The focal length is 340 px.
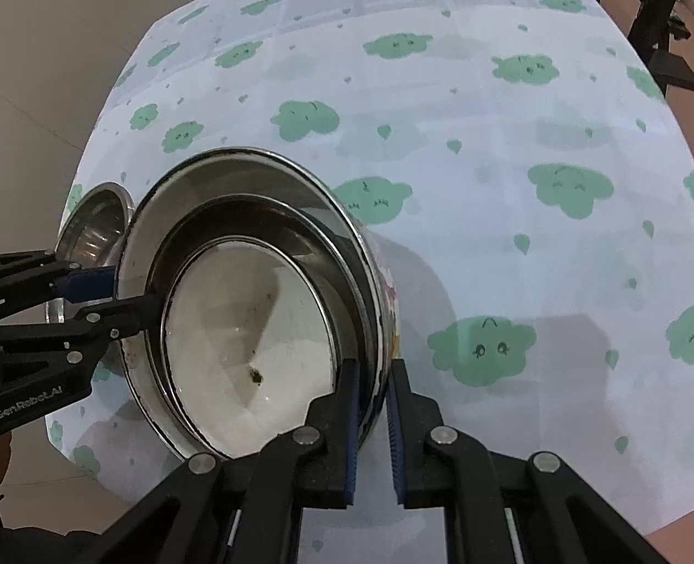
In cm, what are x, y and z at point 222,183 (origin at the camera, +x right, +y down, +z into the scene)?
(-6.0, -4.7, 14.8)

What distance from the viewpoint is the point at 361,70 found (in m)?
0.28

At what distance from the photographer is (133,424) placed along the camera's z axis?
258mm

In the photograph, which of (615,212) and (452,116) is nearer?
(615,212)

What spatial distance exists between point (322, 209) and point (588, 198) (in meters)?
0.20

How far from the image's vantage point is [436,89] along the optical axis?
24.9 centimetres

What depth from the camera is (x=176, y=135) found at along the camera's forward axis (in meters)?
0.33

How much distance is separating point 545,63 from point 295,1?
1.117 feet

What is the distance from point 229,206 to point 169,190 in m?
0.04

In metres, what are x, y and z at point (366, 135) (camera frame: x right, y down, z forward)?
(0.015, -0.119, 0.256)

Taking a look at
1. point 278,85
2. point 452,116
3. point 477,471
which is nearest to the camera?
point 477,471

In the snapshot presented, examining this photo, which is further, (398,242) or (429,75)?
(429,75)

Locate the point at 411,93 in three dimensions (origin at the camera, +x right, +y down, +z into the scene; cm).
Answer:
(5.3, -16.3, 25.4)

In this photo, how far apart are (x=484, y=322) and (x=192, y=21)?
650 mm

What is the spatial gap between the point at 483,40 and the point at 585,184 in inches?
7.07

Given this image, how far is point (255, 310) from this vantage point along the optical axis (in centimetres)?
16.0

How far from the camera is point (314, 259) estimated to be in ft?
0.43

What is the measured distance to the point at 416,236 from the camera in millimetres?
226

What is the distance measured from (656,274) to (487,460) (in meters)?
0.22

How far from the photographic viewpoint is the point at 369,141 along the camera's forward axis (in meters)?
0.25

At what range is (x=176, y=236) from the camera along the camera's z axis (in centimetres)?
16.2

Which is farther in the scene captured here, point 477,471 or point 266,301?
point 266,301

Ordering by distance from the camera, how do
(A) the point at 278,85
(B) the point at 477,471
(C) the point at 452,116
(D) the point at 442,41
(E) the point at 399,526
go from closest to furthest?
(B) the point at 477,471 < (E) the point at 399,526 < (C) the point at 452,116 < (D) the point at 442,41 < (A) the point at 278,85
